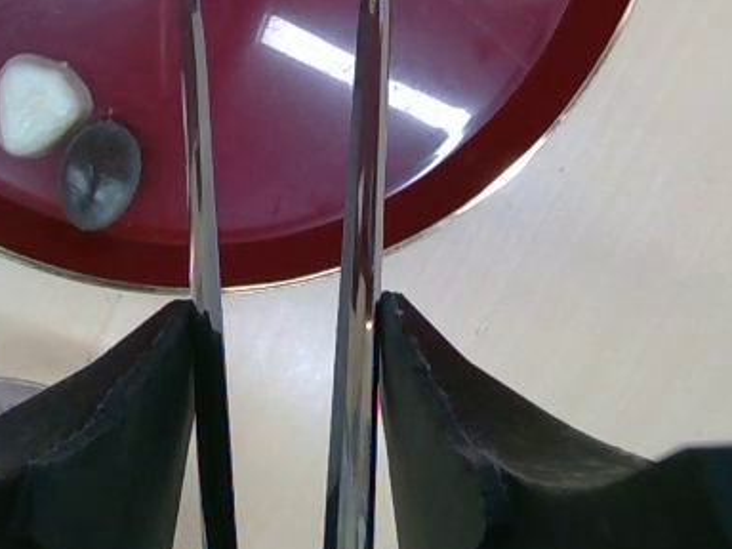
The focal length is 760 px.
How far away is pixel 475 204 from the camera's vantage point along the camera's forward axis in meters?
0.27

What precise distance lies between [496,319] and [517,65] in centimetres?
10.3

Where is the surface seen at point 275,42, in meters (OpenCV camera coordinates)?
(-0.031, -0.079, 0.250)

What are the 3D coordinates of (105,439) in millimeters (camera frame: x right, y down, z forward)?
(-28, 18, 81)

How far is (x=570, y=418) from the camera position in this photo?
1.130ft

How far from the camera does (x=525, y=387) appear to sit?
33.2cm

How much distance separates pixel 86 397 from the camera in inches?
3.65

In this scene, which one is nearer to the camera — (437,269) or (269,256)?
(269,256)

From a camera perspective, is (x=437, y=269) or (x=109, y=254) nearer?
(x=109, y=254)

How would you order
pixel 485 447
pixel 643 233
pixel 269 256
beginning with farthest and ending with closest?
pixel 643 233 → pixel 269 256 → pixel 485 447

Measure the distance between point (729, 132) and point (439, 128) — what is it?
130mm

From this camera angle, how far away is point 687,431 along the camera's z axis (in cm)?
36.6

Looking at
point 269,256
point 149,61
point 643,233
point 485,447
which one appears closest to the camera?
point 485,447

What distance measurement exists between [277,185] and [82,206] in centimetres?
6.8

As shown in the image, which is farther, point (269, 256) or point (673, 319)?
point (673, 319)

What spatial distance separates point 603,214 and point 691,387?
0.334 feet

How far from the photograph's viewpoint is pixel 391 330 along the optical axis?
0.404 ft

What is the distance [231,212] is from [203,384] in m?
0.14

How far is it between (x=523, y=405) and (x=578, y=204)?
0.23 meters

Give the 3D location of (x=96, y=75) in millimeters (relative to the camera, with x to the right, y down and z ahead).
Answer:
(-88, -65, 237)

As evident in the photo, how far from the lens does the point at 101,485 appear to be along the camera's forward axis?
7.8 centimetres

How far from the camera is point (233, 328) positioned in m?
0.28

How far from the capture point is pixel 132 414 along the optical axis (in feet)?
0.29
